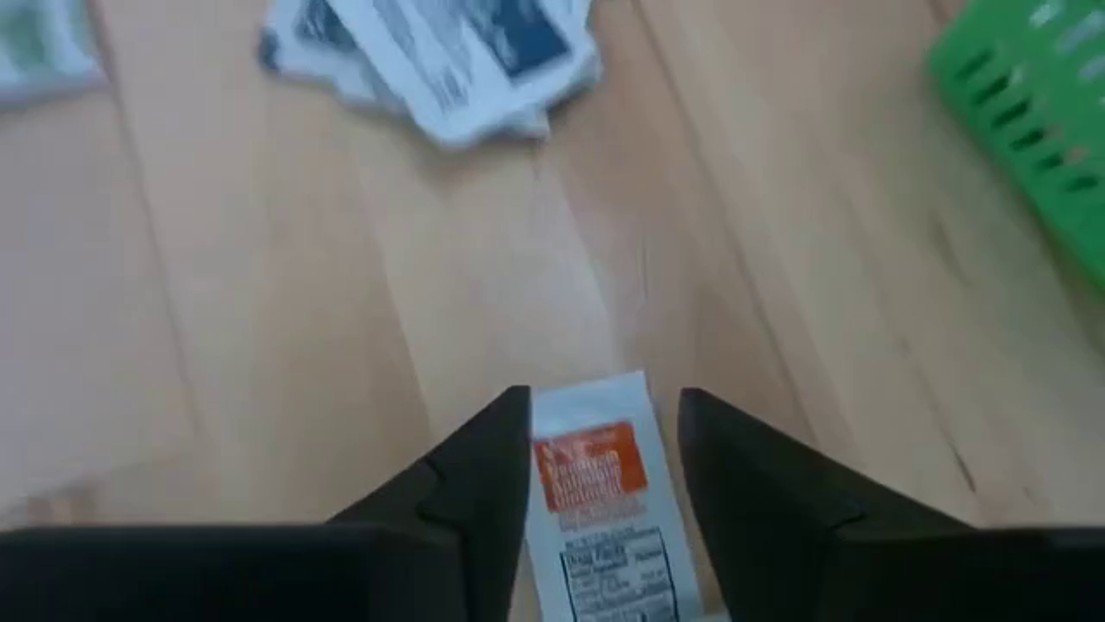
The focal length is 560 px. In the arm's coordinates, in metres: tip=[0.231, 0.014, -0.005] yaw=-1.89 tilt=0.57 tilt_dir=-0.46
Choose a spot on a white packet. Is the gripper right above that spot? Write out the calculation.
White packet: pixel (605, 524)
Going straight down, the gripper lands at: (597, 407)
Gap right in the picture: about 0.002 m
Gap up in the picture: about -0.024 m
Picture right, in the arm's axes = (cos(yaw), sin(yaw)) = (cos(-1.89), sin(-1.89)) = (-0.314, -0.949)
Picture up, in the arm's axes = (-sin(yaw), cos(yaw)) = (0.949, -0.314)
Move = gap right * picture right + gap up * picture up = 0.002 * (-0.314, -0.949) + (-0.024) * (0.949, -0.314) = (-0.023, 0.006) m
Goal = tip + move = (0.231, 0.014) + (-0.023, 0.006) = (0.208, 0.020) m
Length of the move = sqrt((-0.023)^2 + 0.006^2) = 0.024 m
Lined up (within 0.02 m)? 0.024 >= 0.02, so no
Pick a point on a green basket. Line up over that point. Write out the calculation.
Green basket: pixel (1019, 54)
Going straight down, the gripper lands at: (597, 407)
Gap right in the picture: about 0.088 m
Gap up in the picture: about 0.073 m
Picture right, in the arm's axes = (cos(yaw), sin(yaw)) = (cos(-1.89), sin(-1.89)) = (-0.314, -0.949)
Picture up, in the arm's axes = (-sin(yaw), cos(yaw)) = (0.949, -0.314)
Move = gap right * picture right + gap up * picture up = 0.088 * (-0.314, -0.949) + 0.073 * (0.949, -0.314) = (0.042, -0.106) m
Goal = tip + move = (0.231, 0.014) + (0.042, -0.106) = (0.273, -0.092) m
Length of the move = sqrt(0.042^2 + (-0.106)^2) = 0.114 m
Lined up before the move (within 0.02 m)? 0.114 >= 0.02, so no
